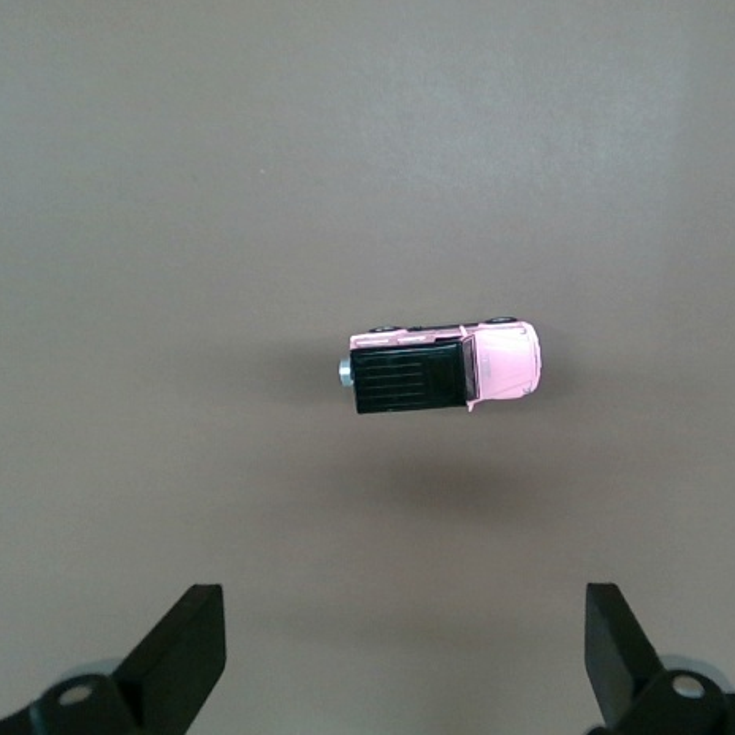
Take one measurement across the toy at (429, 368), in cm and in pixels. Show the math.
True size ≈ 13.1 cm
Edges: (339, 376), (541, 359)
Size in the image = √((541 − 339)² + (376 − 359)²) = 203 px
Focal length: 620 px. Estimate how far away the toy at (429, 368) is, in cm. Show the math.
Depth = focal length × true size ÷ size in the image = 620 × 13.1 ÷ 203 = 40.0 cm
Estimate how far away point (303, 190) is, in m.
0.41
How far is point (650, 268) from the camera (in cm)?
41.3
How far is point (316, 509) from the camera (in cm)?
45.7
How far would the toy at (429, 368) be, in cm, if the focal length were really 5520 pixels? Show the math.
Depth = focal length × true size ÷ size in the image = 5520 × 13.1 ÷ 203 = 356.2 cm
